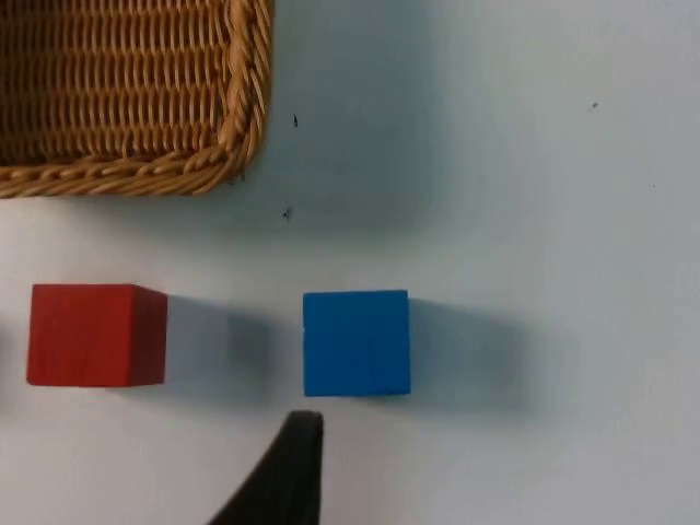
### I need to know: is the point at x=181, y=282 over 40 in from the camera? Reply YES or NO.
NO.

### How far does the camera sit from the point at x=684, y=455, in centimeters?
Around 33.9 cm.

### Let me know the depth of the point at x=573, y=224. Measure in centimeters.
The depth is 36.0 cm.

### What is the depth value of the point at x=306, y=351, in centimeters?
Close to 31.0 cm.

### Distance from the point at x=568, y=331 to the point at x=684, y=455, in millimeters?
About 82 mm.

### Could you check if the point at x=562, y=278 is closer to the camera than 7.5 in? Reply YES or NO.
NO.

